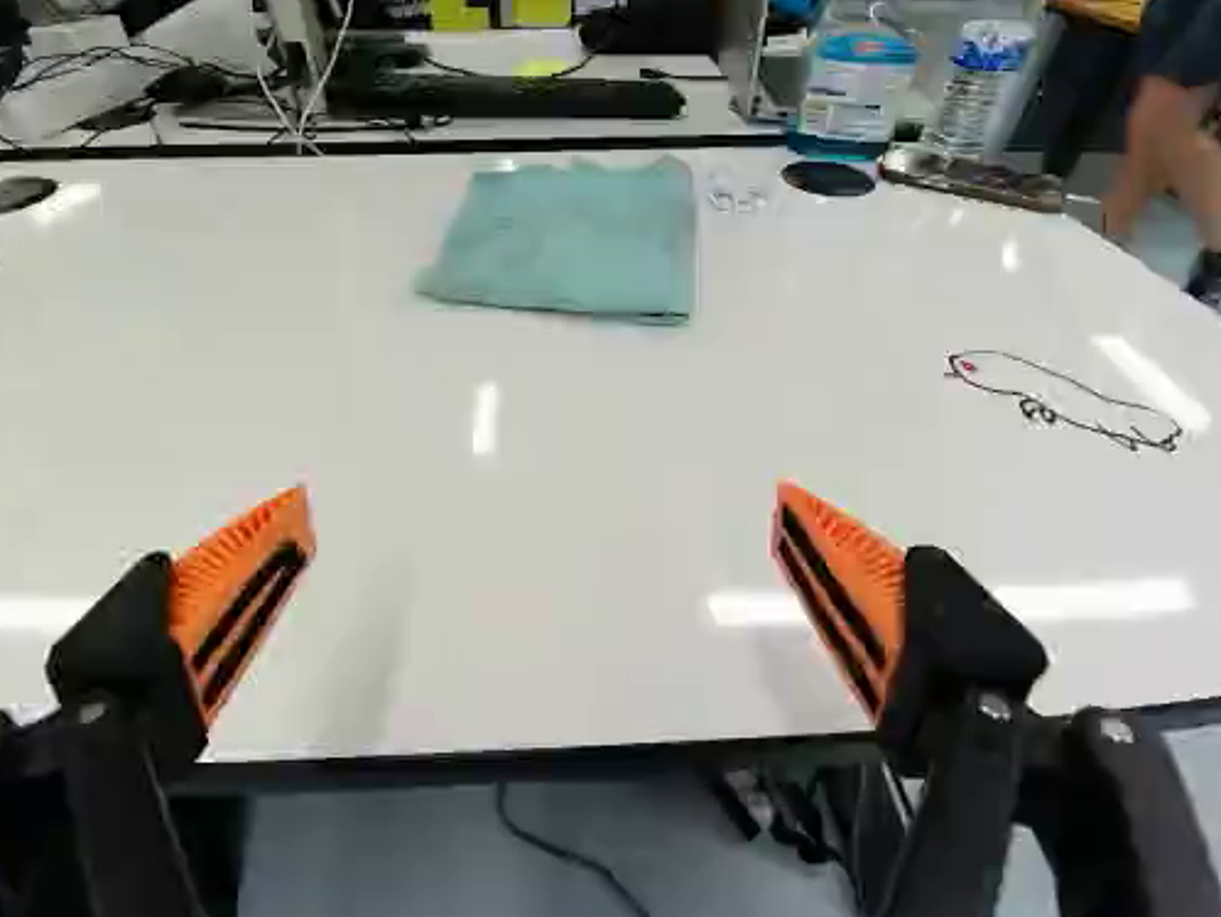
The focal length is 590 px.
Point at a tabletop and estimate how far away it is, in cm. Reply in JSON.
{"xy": [393, 388], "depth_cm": 34.4}
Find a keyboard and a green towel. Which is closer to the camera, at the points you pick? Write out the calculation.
Keyboard: pixel (513, 96), depth ≈ 73.5 cm
Green towel: pixel (574, 243), depth ≈ 47.3 cm
Comparison: 47.3 < 73.5
Answer: green towel
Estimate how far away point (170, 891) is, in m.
0.079
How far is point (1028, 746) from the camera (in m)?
0.100
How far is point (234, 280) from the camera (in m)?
0.428
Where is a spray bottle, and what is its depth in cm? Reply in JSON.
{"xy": [861, 35], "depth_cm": 57.0}
